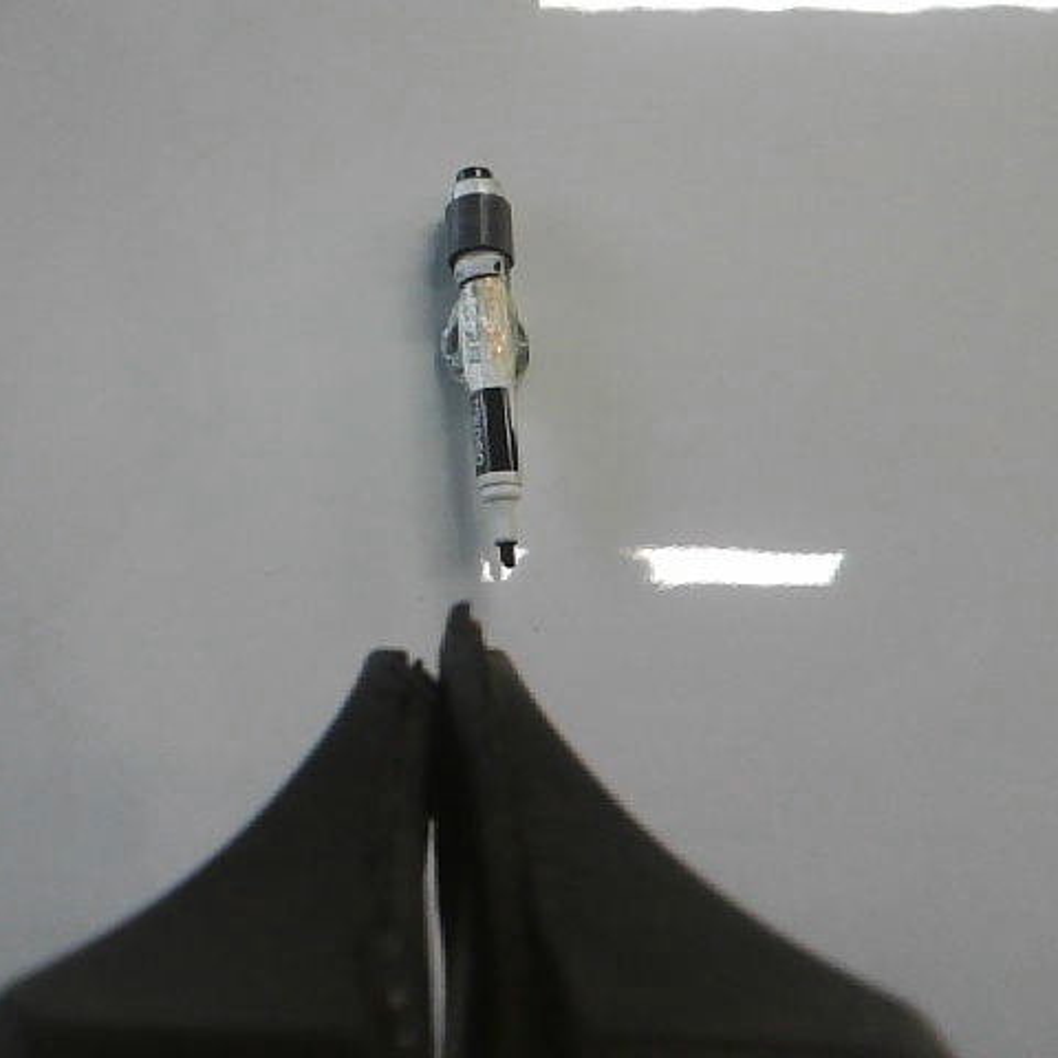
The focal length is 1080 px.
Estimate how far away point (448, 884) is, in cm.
10.8
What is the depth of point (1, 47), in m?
0.397
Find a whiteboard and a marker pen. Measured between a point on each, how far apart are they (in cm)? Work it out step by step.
Whiteboard: at (67, 331), depth ≈ 38.0 cm
Marker pen: at (490, 366), depth ≈ 35.2 cm
Offset in the image plane ≈ 14.8 cm
Depth offset = 38.0 - 35.2 = 2.8 cm
Total distance = √(offset in the image plane² + depth offset²) = √(14.8² + 2.8²) = 15.1 cm
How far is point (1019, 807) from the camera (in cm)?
36.6
